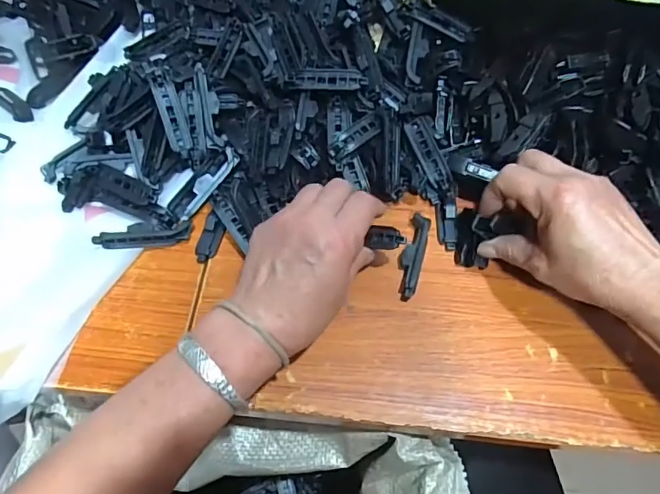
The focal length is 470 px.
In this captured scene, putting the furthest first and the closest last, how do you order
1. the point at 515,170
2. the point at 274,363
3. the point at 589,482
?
the point at 589,482 > the point at 515,170 > the point at 274,363

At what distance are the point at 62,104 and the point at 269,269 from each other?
322 millimetres

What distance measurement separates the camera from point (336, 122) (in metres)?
0.414

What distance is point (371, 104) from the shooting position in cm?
41.4

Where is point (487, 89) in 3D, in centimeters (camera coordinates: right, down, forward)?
(13.9, -13.9, 41.6)

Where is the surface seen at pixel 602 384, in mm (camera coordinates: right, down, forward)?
(201, 101, 346)

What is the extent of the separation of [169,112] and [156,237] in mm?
107

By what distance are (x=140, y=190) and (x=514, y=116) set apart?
1.067ft

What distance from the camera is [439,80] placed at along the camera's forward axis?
44.2cm

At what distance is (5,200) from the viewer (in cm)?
41.3

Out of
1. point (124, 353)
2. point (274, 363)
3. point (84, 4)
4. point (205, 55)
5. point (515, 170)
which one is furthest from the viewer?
point (84, 4)

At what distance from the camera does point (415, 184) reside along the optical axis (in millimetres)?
401

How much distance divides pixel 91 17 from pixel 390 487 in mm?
551

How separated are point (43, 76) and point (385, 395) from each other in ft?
1.531

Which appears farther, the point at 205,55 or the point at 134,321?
the point at 205,55

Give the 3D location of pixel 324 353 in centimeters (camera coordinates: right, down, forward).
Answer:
(-0.4, 8.1, 35.9)

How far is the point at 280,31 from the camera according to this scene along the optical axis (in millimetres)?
440

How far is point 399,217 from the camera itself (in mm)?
415

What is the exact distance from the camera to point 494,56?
43.9cm

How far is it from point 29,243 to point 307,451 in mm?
297

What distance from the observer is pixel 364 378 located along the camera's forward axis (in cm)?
35.0

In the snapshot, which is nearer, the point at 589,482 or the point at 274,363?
the point at 274,363
